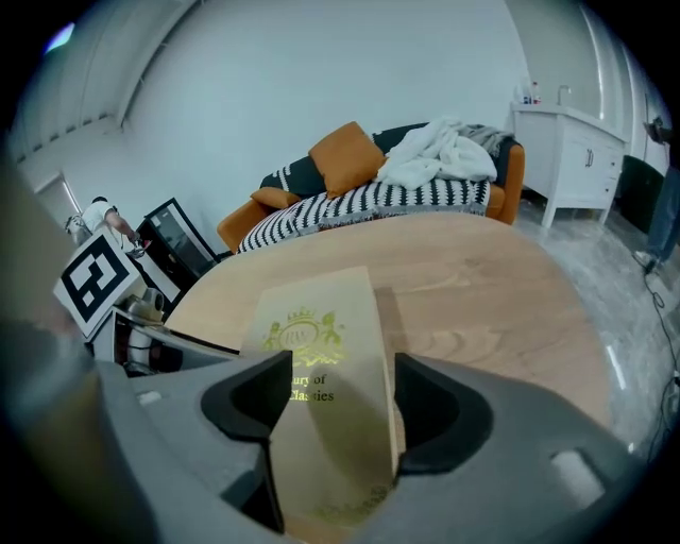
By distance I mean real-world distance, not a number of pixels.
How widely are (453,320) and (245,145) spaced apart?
5.533 ft

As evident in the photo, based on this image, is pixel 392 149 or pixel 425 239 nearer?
pixel 425 239

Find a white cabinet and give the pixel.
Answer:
[575,138]

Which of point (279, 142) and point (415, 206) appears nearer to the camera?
point (415, 206)

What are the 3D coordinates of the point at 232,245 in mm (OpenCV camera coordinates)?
(-721, -185, 952)

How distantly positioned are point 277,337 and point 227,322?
19.9 cm

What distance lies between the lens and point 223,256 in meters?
2.034

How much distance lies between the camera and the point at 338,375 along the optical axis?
106 mm

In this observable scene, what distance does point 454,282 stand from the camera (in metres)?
0.175

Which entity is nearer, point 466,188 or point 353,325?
point 353,325

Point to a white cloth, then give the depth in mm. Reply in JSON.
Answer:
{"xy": [440, 154], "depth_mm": 569}

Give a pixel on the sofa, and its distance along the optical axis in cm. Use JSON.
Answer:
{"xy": [372, 187], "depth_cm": 73.8}

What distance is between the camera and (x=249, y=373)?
0.066 meters

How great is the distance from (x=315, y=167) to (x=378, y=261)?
1.113 meters

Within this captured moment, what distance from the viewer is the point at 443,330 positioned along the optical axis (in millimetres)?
141

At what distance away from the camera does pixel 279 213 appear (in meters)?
1.026

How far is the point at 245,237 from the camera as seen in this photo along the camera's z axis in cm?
95.9

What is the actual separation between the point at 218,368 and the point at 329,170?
968 mm

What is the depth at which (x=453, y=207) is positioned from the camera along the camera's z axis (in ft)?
1.782

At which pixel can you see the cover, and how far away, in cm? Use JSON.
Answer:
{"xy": [319, 330], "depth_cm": 13.9}

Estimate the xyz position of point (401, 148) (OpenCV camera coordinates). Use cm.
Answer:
(30.2, -62.2, 65.1)
